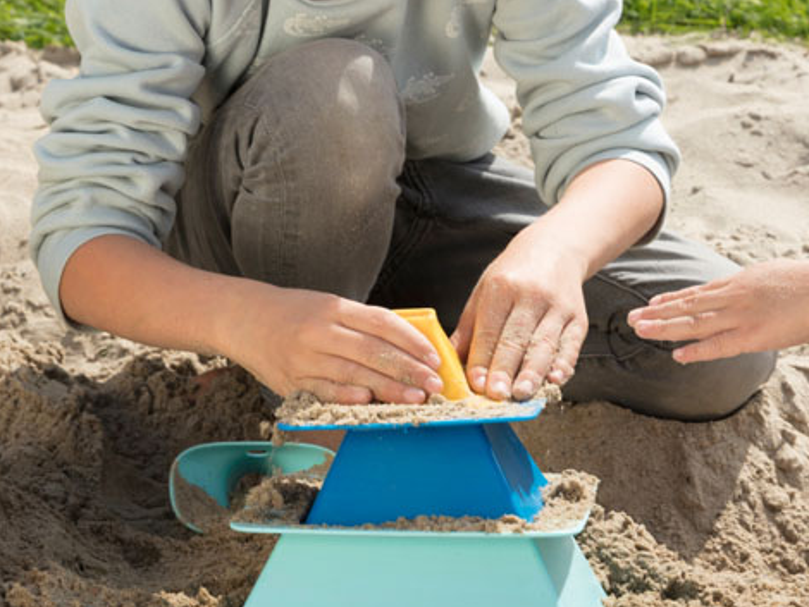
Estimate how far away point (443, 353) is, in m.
1.672
